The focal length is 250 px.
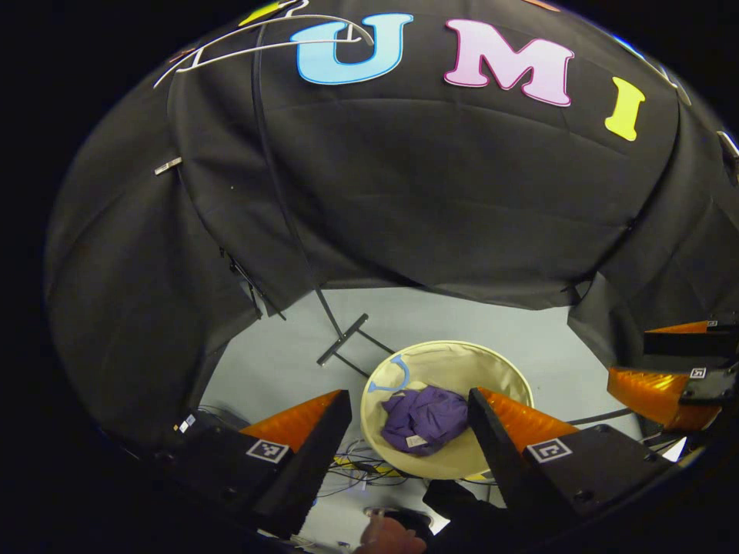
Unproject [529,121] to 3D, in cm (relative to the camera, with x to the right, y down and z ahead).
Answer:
(37.3, -45.3, 39.9)

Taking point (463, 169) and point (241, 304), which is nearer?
point (463, 169)

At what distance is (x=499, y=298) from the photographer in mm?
912

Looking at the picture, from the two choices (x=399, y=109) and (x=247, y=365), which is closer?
(x=399, y=109)

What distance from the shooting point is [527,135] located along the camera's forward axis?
43.0cm

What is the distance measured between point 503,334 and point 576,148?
2.791ft

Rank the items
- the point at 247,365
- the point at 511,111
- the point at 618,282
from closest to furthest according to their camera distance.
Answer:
1. the point at 511,111
2. the point at 618,282
3. the point at 247,365

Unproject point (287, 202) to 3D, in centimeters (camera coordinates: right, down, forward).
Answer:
(-30.7, -30.3, 82.9)

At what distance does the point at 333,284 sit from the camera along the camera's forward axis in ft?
4.331

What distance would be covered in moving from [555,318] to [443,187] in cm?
83.0

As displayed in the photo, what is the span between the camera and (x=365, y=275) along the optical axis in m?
1.171

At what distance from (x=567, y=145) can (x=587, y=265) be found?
0.548 metres

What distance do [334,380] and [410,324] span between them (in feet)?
1.411

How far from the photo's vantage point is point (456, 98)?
41.1cm

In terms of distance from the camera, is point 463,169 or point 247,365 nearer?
point 463,169

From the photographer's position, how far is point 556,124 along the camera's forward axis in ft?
1.224

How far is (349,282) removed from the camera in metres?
1.269

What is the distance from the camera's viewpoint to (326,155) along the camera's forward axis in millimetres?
638

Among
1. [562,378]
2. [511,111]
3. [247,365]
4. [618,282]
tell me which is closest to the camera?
[511,111]

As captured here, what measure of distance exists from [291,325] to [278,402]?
0.458 meters

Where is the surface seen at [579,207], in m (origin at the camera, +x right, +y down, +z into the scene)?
(0.629, -0.255, 0.522)

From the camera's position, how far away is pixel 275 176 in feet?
1.509

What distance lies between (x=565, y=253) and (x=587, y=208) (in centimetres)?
22.3
